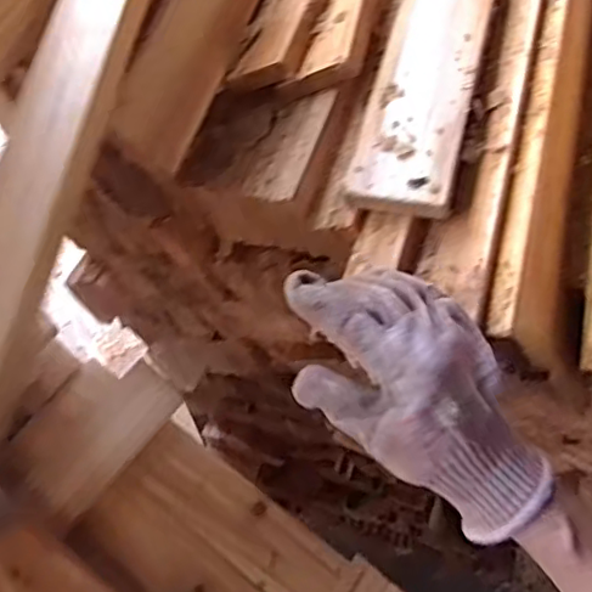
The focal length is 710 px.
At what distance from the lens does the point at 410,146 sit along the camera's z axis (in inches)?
19.43

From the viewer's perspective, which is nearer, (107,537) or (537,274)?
(537,274)

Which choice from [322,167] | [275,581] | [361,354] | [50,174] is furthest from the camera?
[275,581]

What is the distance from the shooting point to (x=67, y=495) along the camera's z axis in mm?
848

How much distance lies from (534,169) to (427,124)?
0.082m

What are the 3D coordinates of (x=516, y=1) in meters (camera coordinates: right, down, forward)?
(0.186, -0.246, 0.555)

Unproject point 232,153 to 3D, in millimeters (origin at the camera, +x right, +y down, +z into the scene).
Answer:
(-51, -115, 562)

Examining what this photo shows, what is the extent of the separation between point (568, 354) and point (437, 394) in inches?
6.87

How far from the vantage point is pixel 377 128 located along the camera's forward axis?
1.669ft

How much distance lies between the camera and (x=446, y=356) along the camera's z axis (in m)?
0.387

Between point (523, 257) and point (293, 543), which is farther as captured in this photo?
point (293, 543)

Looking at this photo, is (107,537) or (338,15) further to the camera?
(107,537)

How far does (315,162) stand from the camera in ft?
1.716

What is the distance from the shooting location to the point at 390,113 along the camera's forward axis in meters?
0.512

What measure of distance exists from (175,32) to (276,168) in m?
0.134

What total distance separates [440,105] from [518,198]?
0.089 meters

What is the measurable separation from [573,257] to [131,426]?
56.1 centimetres

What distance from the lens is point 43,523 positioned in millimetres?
836

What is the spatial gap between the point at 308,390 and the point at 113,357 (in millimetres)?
1917

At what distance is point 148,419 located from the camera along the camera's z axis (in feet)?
2.868

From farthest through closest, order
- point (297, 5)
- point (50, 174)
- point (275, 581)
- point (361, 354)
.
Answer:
point (275, 581) → point (297, 5) → point (50, 174) → point (361, 354)

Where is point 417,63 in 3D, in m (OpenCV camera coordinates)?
(0.095, -0.180, 0.528)

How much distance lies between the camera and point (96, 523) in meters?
0.837
